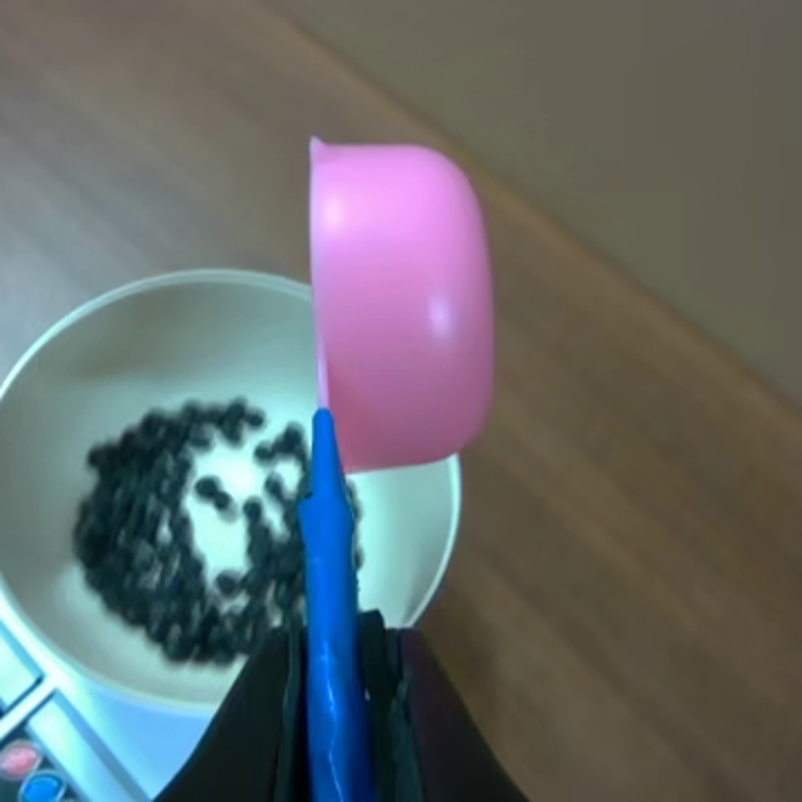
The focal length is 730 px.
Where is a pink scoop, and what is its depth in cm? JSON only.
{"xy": [404, 313], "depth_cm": 12.8}
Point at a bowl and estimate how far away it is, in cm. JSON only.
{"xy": [201, 333], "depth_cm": 31.0}
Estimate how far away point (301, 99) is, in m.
0.52
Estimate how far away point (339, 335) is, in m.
0.13
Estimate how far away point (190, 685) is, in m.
0.26
